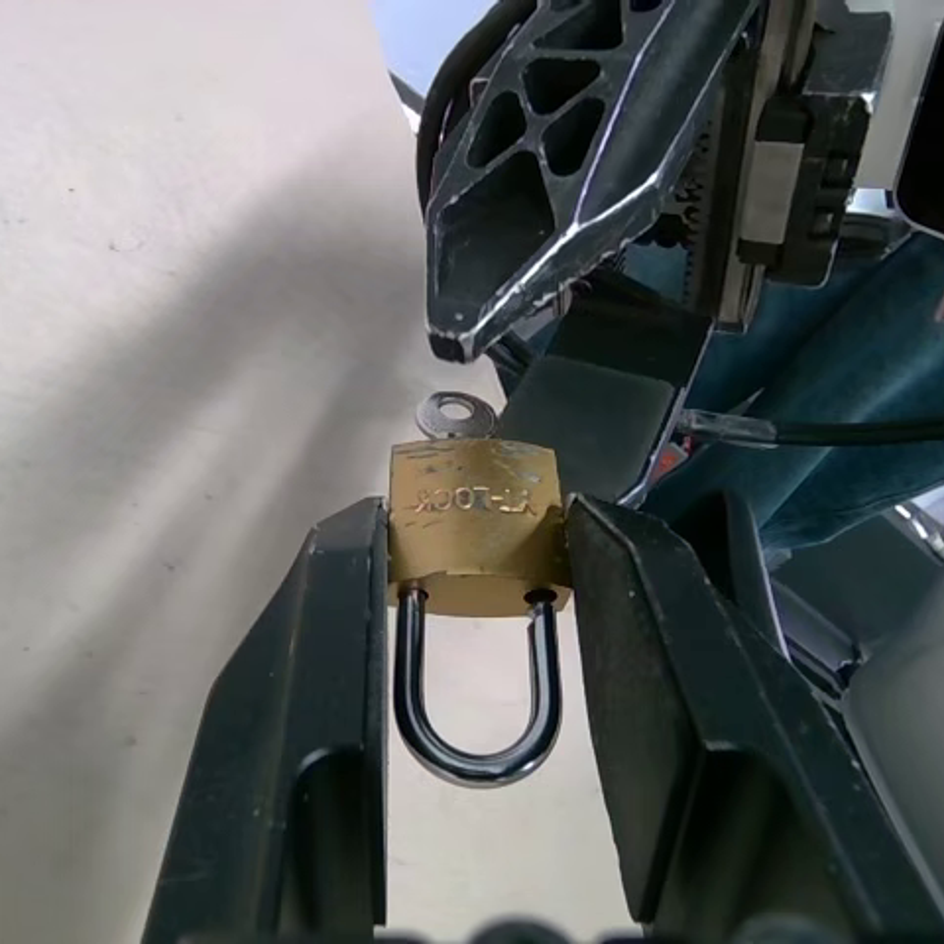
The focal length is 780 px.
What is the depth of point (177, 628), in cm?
15.4
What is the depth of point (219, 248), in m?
0.236
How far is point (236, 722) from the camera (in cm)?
6.3
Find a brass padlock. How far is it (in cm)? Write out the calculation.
Location: (474, 502)
Edge pixels: (479, 441), (479, 785)
Size in the image = 785 - 441 = 344 px
Actual size ~ 4.1 cm
Distance from the camera = focal length * actual size / size in the image = 780 * 4.1 / 344 = 9.3 cm
